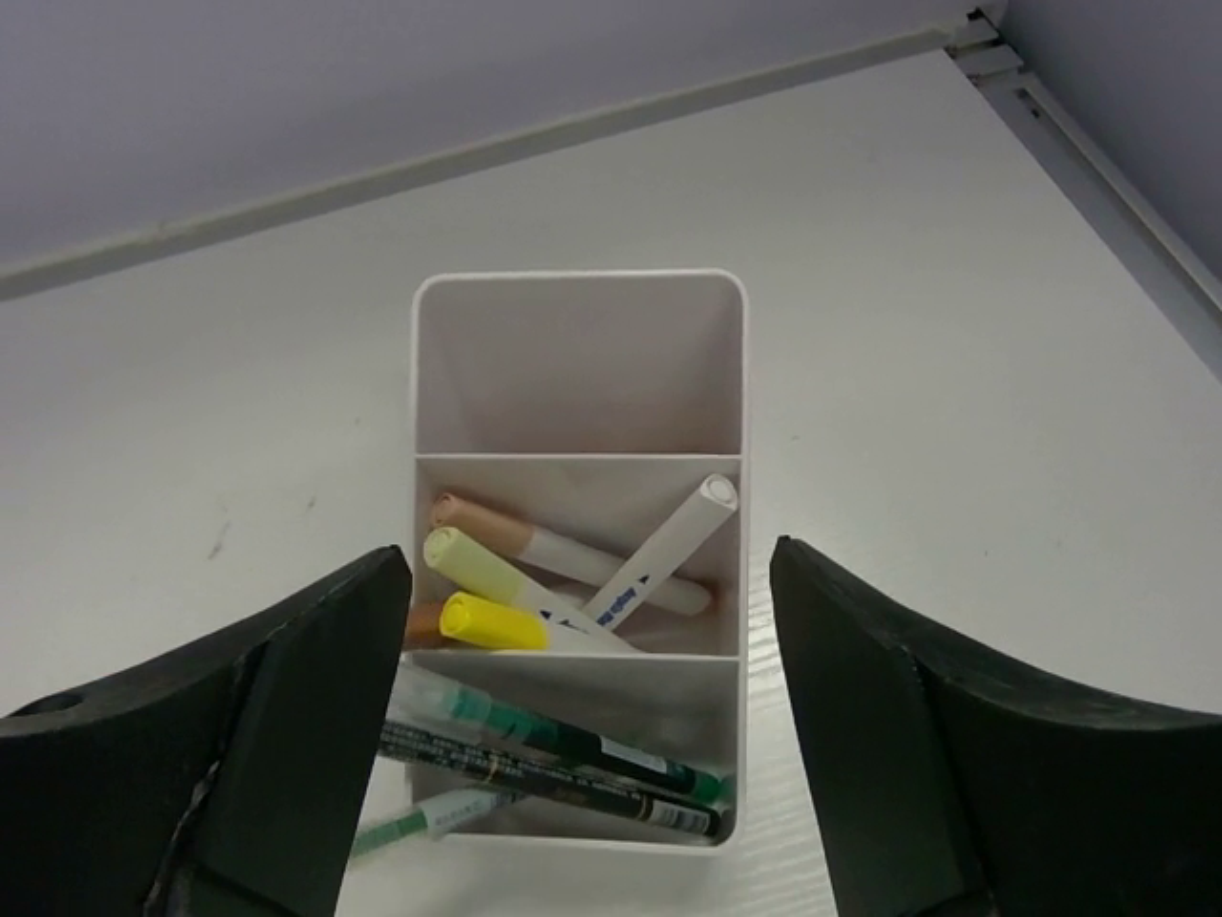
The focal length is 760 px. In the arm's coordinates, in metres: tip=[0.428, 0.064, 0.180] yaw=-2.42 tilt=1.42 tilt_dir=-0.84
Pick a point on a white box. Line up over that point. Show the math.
White box: pixel (579, 400)
Going straight down, the gripper lands at: (619, 665)
Error right in the image ≈ -0.012 m
Error up in the image ≈ 0.089 m
Image right, in the arm's axes = (cos(yaw), sin(yaw)) = (cos(-2.42), sin(-2.42)) = (-0.751, -0.661)
Image up, in the arm's axes = (-sin(yaw), cos(yaw)) = (0.661, -0.751)
Move = error right · image right + error up · image up = -0.012 · (-0.751, -0.661) + 0.089 · (0.661, -0.751) = (0.068, -0.059) m
Target = tip + move = (0.428, 0.064) + (0.068, -0.059) = (0.496, 0.005) m
Length of the move = √(0.068² + (-0.059)²) = 0.090 m
Lined up to begin with (within 0.02 m)? 0.090 ≥ 0.02, so no
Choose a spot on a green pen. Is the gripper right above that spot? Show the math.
Green pen: pixel (422, 698)
Going straight down, the gripper lands at: (619, 665)
Error right in the image ≈ -0.051 m
Error up in the image ≈ -0.010 m
Image right, in the arm's axes = (cos(yaw), sin(yaw)) = (cos(-2.42), sin(-2.42)) = (-0.751, -0.661)
Image up, in the arm's axes = (-sin(yaw), cos(yaw)) = (0.661, -0.751)
Move = error right · image right + error up · image up = -0.051 · (-0.751, -0.661) + (-0.010) · (0.661, -0.751) = (0.032, 0.041) m
Target = tip + move = (0.428, 0.064) + (0.032, 0.041) = (0.460, 0.105) m
Length of the move = √(0.032² + 0.041²) = 0.052 m
Lined up (within 0.02 m)? 0.052 ≥ 0.02, so no
